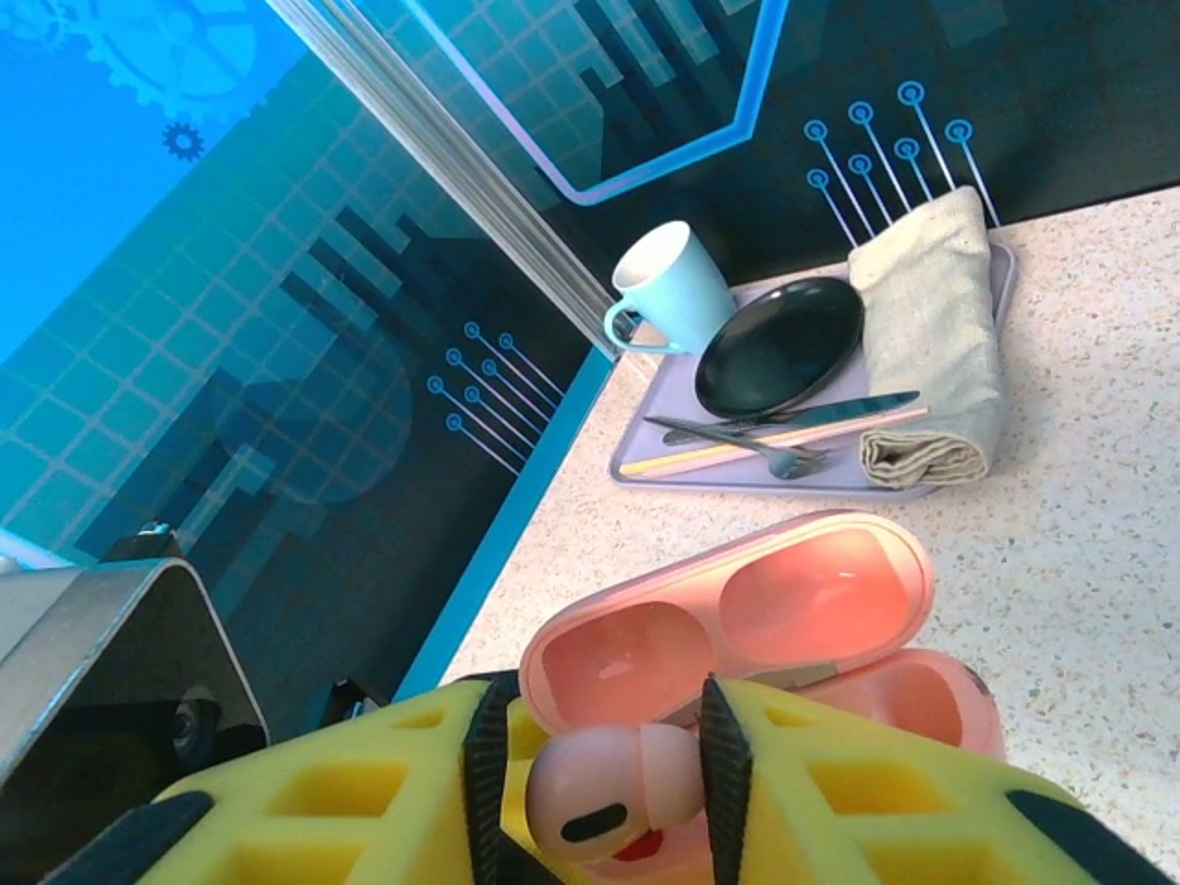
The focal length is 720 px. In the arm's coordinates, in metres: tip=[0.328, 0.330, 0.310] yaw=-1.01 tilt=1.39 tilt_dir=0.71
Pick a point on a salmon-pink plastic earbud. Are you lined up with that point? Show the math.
Salmon-pink plastic earbud: at (609, 784)
Spot straight below the gripper: (636, 740)
Gap right in the picture ≈ 0.003 m
Gap up in the picture ≈ -0.012 m
Picture right, in the arm's axes = (cos(yaw), sin(yaw)) = (cos(-1.01), sin(-1.01)) = (0.532, -0.847)
Picture up, in the arm's axes = (-sin(yaw), cos(yaw)) = (0.847, 0.532)
Move = gap right · picture right + gap up · picture up = 0.003 · (0.532, -0.847) + (-0.012) · (0.847, 0.532) = (-0.009, -0.009) m
New position = tip + move = (0.328, 0.330) + (-0.009, -0.009) = (0.319, 0.321) m
Distance to move = √((-0.009)² + (-0.009)²) = 0.013 m
Lined up (within 0.02 m)? 0.013 < 0.02, so yes
